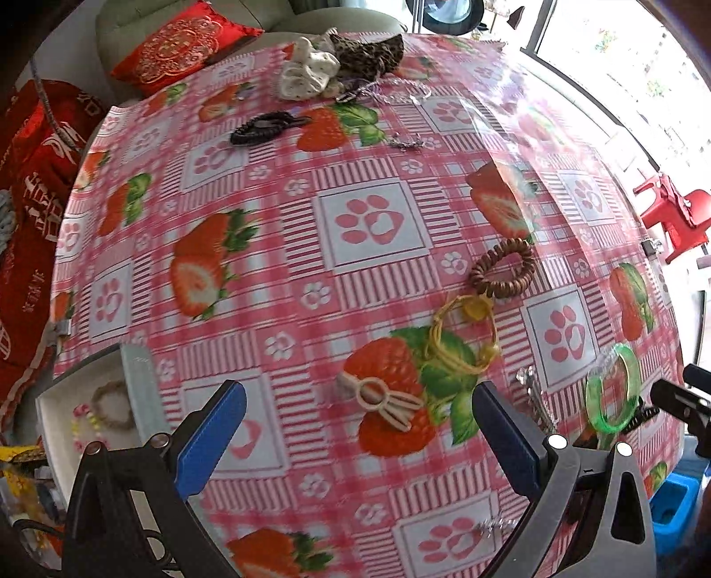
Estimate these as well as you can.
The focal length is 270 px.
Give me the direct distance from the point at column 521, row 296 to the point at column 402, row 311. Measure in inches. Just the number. 3.7
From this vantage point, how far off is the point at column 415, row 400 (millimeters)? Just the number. 160
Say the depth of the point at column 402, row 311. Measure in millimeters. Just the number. 176
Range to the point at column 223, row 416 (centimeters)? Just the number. 8.8
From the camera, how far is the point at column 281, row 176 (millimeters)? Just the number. 208
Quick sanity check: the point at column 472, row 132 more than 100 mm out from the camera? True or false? True.
